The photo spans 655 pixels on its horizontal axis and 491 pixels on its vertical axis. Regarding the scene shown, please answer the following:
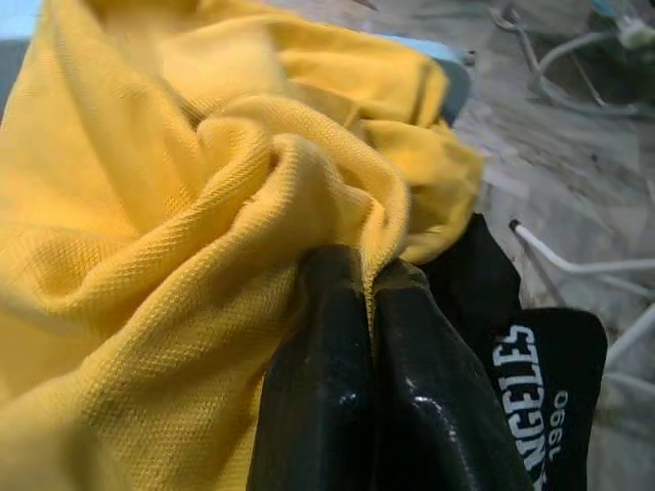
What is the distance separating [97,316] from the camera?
0.249ft

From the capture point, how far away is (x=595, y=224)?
3.727 feet

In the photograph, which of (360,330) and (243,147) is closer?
(360,330)

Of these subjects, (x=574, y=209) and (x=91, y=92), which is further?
(x=574, y=209)

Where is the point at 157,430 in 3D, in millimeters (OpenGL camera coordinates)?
(-29, -31, -70)

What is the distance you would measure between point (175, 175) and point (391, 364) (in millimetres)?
70

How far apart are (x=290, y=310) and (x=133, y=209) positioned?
51 millimetres

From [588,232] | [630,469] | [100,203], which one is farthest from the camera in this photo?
[588,232]

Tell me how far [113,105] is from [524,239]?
1092mm

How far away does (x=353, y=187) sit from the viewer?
98 mm

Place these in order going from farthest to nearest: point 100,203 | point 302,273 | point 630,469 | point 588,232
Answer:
point 588,232, point 630,469, point 100,203, point 302,273

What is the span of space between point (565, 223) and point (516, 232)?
0.176 meters

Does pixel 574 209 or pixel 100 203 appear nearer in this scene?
pixel 100 203

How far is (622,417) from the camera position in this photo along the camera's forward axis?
0.886m

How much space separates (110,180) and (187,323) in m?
0.061

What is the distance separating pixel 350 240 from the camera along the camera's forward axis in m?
0.096

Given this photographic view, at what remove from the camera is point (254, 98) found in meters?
0.109

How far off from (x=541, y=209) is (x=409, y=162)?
41.91 inches

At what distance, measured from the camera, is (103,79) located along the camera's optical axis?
11.4 centimetres

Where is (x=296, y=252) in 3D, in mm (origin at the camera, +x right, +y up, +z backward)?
(-7, -2, -88)

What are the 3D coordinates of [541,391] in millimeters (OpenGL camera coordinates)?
(128, -88, -247)

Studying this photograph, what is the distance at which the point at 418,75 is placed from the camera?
23.9 cm

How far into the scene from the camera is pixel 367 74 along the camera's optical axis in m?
0.228
